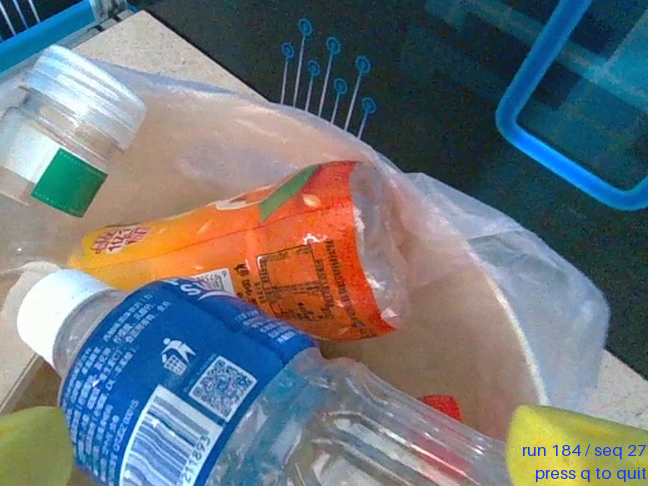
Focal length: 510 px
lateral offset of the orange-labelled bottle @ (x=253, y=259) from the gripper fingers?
left by 1.0cm
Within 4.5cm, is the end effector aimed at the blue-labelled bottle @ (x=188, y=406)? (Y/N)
Y
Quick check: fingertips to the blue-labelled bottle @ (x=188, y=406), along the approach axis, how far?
around 1.7cm
